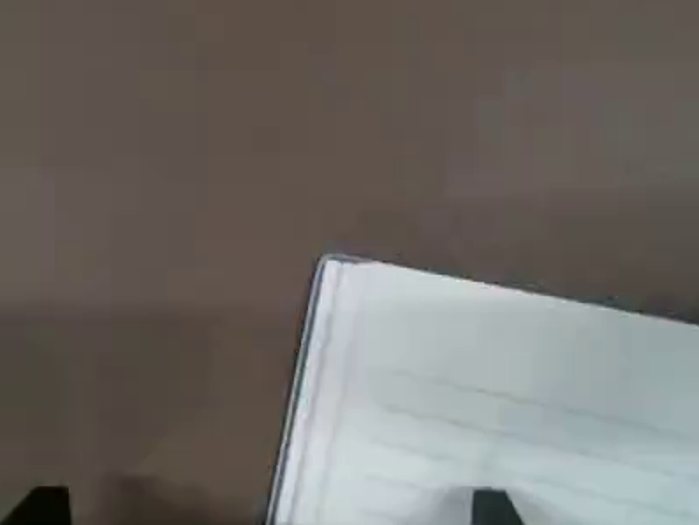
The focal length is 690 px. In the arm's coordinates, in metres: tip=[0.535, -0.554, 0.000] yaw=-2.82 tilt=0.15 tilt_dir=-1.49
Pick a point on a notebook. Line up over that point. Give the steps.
Notebook: at (685, 462)
Spot straight below the gripper: (275, 496)
Error right in the picture ≈ 0.091 m
Error up in the picture ≈ 0.009 m
Picture right, in the arm's axes = (cos(yaw), sin(yaw)) = (cos(-2.82), sin(-2.82)) = (-0.949, -0.316)
Picture up, in the arm's axes = (-sin(yaw), cos(yaw)) = (0.316, -0.949)
Move = error right × picture right + error up × picture up = 0.091 × (-0.949, -0.316) + 0.009 × (0.316, -0.949) = (-0.084, -0.037) m
Target = tip + move = (0.535, -0.554) + (-0.084, -0.037) = (0.451, -0.591) m
Length of the move = √((-0.084)² + (-0.037)²) = 0.092 m
Lined up before moving (within 0.02 m)? 0.092 ≥ 0.02, so no
